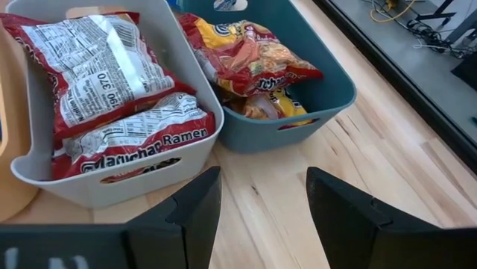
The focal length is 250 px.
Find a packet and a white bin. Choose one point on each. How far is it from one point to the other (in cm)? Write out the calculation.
Packet: pixel (249, 63), depth ≈ 20.2 cm
White bin: pixel (82, 189), depth ≈ 17.0 cm
Offset across the image ≈ 15.3 cm
Depth offset = 20.2 − 17.0 = 3.2 cm
Total distance = √(offset across the image² + depth offset²) = √(15.3² + 3.2²) = 15.6 cm
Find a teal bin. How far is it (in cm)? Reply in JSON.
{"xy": [250, 135], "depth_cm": 22.6}
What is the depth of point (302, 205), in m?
0.259
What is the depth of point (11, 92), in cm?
18.7
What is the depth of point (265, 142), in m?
0.249
